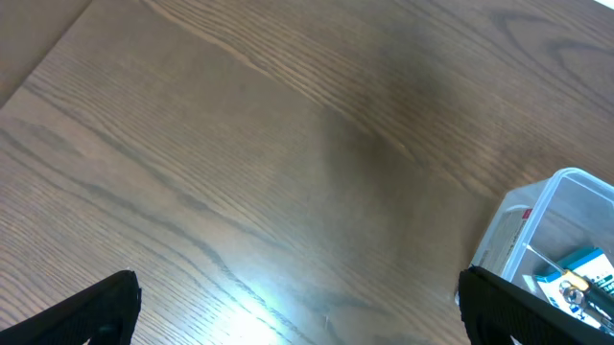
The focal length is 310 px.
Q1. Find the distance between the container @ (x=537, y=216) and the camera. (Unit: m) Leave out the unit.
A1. 0.299

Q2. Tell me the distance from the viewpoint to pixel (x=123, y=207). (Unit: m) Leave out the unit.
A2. 0.395

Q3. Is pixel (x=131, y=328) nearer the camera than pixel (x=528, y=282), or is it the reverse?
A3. pixel (x=131, y=328)

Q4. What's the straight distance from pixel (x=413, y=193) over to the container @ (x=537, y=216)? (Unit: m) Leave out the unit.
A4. 0.134

